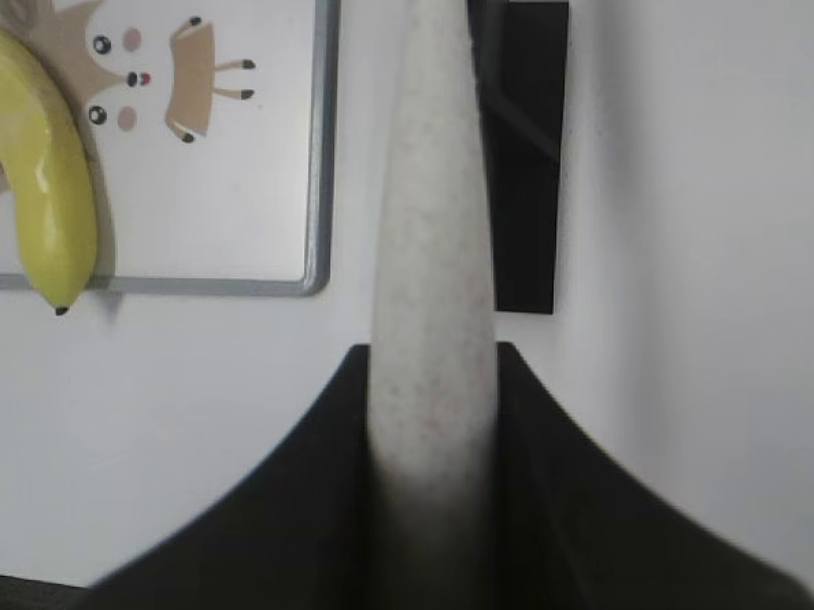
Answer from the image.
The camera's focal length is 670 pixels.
gripper pushed 100 millimetres where it points... still short of the banana @ (55, 185)? yep
By how much, and which way, is the banana @ (55, 185) off to the side of the gripper? Maybe 183 millimetres left.
